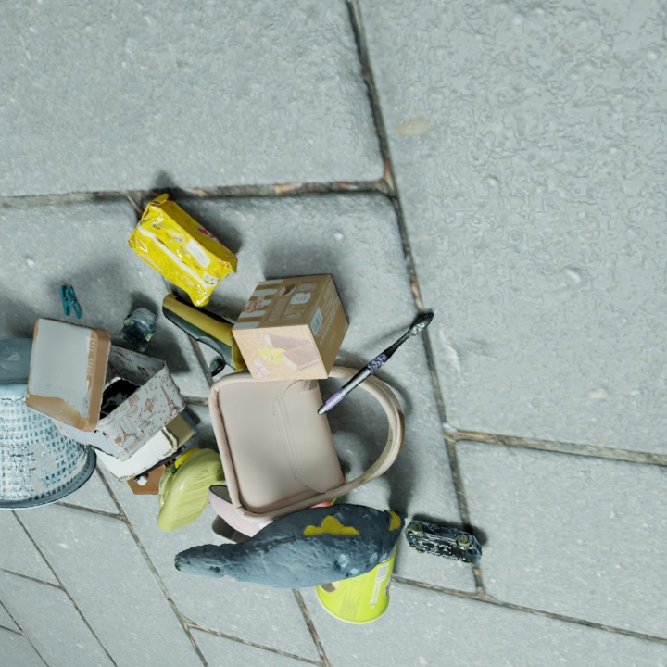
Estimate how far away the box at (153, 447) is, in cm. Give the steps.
Endpoints: (100, 463), (197, 420)
True span ≈ 16.0 cm
Apparent span = √((197 - 100)² + (463 - 420)²) = 106 px
Focal length ≈ 850 px
Depth = focal length · true span / apparent span = 850 · 16.0 / 106 = 128.3 cm
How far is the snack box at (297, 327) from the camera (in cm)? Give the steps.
Endpoints: (232, 328), (348, 328)
True span ≈ 13.1 cm
Apparent span = 348 - 232 = 116 px
Depth = focal length · true span / apparent span = 850 · 13.1 / 116 = 96.0 cm
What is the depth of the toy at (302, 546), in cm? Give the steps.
Endpoints: (178, 569), (400, 517)
True span ≈ 27.9 cm
Apparent span = √((400 - 178)² + (569 - 517)²) = 228 px
Depth = focal length · true span / apparent span = 850 · 27.9 / 228 = 104.0 cm
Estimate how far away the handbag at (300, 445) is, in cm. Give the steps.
Endpoints: (213, 431), (404, 431)
True span ≈ 23.7 cm
Apparent span = 404 - 213 = 191 px
Depth = focal length · true span / apparent span = 850 · 23.7 / 191 = 105.5 cm
